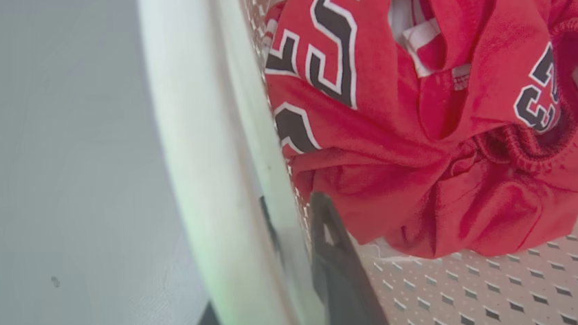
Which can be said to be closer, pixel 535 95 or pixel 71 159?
pixel 535 95

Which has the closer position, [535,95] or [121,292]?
[535,95]

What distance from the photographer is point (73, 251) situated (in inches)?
15.64

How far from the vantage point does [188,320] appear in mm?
396

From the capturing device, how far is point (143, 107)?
400 mm

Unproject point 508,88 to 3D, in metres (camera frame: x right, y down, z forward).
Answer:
(0.119, -0.040, 0.178)

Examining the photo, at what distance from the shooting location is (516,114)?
180 millimetres

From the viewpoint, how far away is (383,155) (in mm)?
189

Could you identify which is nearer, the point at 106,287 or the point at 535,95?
the point at 535,95

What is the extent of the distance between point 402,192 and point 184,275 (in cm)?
30.0

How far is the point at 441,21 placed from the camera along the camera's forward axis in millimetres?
172

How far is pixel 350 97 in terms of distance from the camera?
181 mm

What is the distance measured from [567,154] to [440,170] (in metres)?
0.073

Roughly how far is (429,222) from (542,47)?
115mm

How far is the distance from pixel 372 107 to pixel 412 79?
2.9cm

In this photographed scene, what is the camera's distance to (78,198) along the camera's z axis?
0.401 meters

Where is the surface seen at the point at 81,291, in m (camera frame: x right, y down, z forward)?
(-0.246, 0.153, 0.397)

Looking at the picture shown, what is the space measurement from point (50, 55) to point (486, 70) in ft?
1.507

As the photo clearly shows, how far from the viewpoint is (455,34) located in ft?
0.570

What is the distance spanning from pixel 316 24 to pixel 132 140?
11.99 inches

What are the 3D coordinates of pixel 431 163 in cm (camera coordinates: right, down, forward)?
(8.3, 0.1, 19.2)
